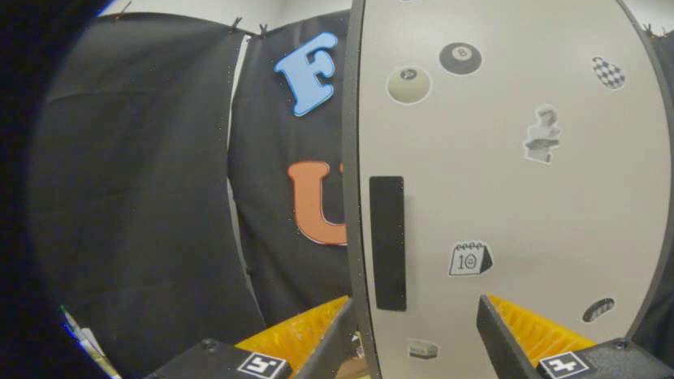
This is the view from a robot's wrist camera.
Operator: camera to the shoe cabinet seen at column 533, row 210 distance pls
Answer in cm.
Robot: Roughly 19.2 cm
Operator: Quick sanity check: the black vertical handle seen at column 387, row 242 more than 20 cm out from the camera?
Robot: Yes
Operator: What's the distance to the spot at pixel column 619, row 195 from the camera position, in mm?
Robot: Roughly 147 mm
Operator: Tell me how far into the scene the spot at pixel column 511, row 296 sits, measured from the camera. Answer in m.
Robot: Roughly 0.204 m
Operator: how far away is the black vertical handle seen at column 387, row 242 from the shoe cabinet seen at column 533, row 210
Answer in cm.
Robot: Roughly 14.4 cm
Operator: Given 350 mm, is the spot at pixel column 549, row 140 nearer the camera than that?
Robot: Yes
